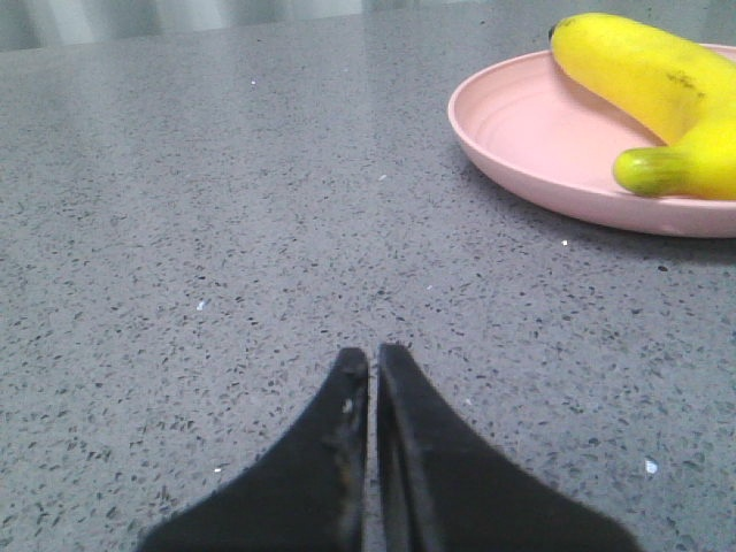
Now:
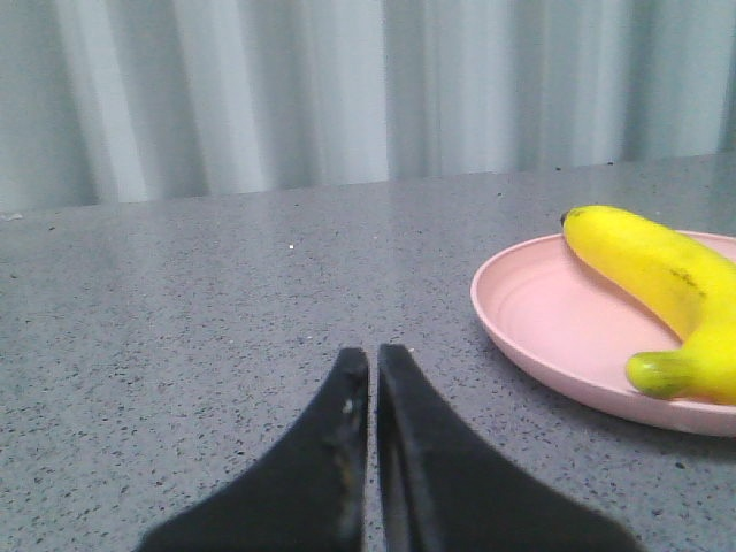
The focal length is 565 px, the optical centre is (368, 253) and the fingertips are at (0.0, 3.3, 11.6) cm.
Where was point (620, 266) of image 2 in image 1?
[612, 77]
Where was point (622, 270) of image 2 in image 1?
[614, 82]
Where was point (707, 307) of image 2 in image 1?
[706, 107]
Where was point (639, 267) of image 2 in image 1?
[633, 74]
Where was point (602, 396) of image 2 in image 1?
[585, 202]
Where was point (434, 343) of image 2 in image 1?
[407, 169]
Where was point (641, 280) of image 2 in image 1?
[634, 90]
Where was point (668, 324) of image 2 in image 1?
[661, 138]
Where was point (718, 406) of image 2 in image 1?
[711, 202]
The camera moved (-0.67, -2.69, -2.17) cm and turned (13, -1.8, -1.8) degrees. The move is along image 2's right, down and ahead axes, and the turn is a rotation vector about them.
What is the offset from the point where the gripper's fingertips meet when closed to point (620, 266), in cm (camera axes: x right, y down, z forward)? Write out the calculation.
In image 1: (612, 77)
Lens distortion: small
Without the rotation = (612, 77) rotated by (-13, 1.8, 1.8) degrees = (626, 217)
Shift in y = 217 - 266 = -49 px
Pixels from centre = 217 - 253 = -36 px
Depth = (focal length · move down - pixels from centre · move ahead) / shift = (565 · (-2.69) - (-36) · (-2.17)) / (-49) = (-1519.85 - 78.12) / (-49) = -1597.97 / (-49) = 32.6 cm
Right of the camera ≈ 14.4 cm
Down from the camera ≈ 0.7 cm
From the fingertips = (right, down, depth) - fingertips = (14.4, 0.7, 32.6) - (0.0, 3.3, 11.6) = (14.4, -2.6, 21.0) cm
Would closing now pinch that exact spot? no
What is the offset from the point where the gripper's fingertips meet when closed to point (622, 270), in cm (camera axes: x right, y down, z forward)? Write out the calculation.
In image 1: (614, 82)
Lens distortion: small
Without the rotation = (614, 82) rotated by (-13, 1.8, 1.8) degrees = (628, 221)
Shift in y = 221 - 270 = -49 px
Pixels from centre = 221 - 253 = -32 px
Depth = (focal length · move down - pixels from centre · move ahead) / shift = (565 · (-2.69) - (-32) · (-2.17)) / (-49) = (-1519.85 - 69.44) / (-49) = -1589.29 / (-49) = 32.4 cm
Right of the camera ≈ 14.4 cm
Down from the camera ≈ 1.0 cm
From the fingertips = (right, down, depth) - fingertips = (14.4, 1.0, 32.4) - (0.0, 3.3, 11.6) = (14.4, -2.3, 20.8) cm
Would closing now pinch that exact spot? no
